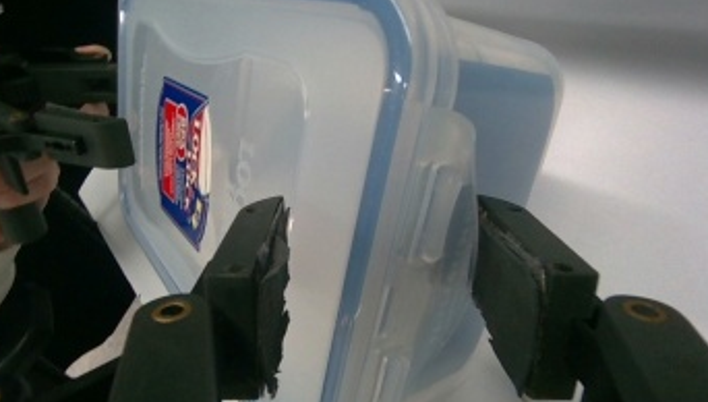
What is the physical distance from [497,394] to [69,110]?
7.94 inches

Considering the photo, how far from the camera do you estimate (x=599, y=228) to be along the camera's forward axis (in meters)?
0.151

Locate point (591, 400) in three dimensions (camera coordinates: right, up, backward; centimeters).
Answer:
(3.6, -3.0, -6.8)

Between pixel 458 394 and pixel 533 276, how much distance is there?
98mm

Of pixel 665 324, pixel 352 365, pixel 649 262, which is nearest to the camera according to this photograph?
pixel 665 324

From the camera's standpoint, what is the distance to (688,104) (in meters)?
0.150

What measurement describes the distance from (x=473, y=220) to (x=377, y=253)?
0.084ft

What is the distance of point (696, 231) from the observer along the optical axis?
0.135 meters

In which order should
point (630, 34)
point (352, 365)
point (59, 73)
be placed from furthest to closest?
point (59, 73) → point (630, 34) → point (352, 365)

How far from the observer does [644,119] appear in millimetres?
156

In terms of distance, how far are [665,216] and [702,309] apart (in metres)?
0.029

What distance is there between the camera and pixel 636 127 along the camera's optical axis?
0.156 m

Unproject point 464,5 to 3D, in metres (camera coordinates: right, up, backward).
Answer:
(0.055, 0.098, -0.228)

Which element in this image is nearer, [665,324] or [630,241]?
[665,324]

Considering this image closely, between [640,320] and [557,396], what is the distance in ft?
0.065

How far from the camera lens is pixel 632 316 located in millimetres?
66

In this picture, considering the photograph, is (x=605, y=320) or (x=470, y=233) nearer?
(x=605, y=320)

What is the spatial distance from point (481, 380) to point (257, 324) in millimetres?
108

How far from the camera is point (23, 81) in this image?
0.227 m

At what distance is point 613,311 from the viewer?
67 mm

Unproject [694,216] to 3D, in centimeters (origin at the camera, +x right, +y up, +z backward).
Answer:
(10.2, -0.5, -13.7)

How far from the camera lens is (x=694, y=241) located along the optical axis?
0.440 feet
